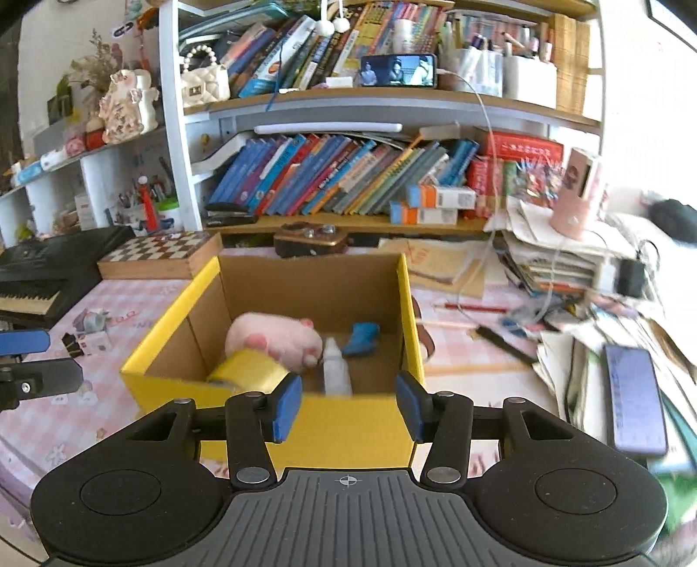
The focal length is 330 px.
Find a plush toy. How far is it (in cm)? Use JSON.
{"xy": [291, 341], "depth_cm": 34.5}
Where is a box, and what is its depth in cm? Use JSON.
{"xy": [356, 432], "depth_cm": 22.2}
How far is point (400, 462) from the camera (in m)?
0.249
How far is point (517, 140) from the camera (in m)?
0.629
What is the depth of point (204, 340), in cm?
36.1
